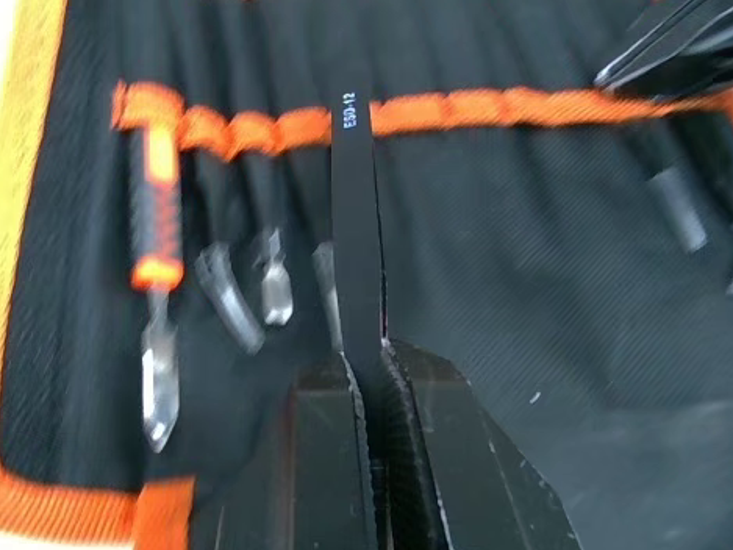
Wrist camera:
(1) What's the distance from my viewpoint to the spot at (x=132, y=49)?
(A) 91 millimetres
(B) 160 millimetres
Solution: (B) 160 millimetres
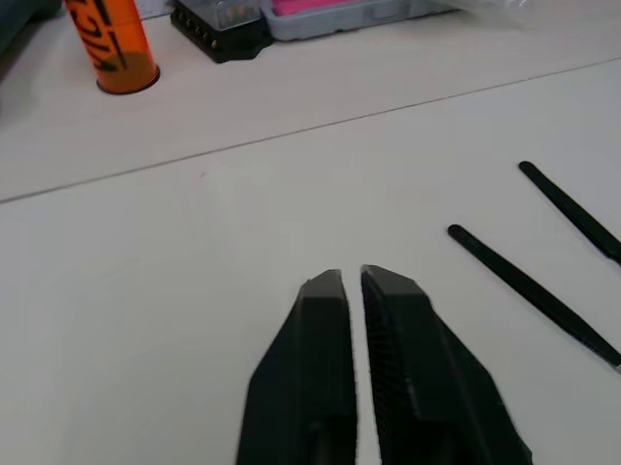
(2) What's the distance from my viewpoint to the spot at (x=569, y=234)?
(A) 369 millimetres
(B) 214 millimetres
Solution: (B) 214 millimetres
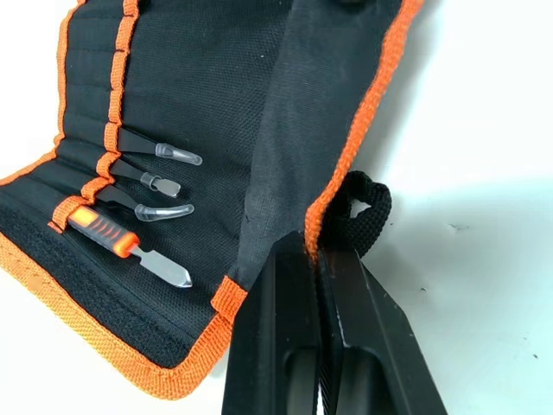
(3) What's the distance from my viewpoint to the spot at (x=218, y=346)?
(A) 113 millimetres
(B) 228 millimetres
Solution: (A) 113 millimetres
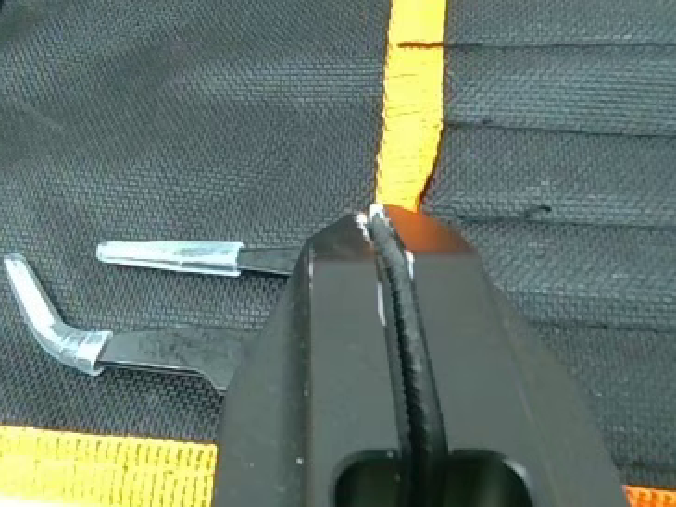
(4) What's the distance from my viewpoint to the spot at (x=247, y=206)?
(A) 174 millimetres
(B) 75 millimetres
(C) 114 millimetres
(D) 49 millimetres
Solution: (C) 114 millimetres
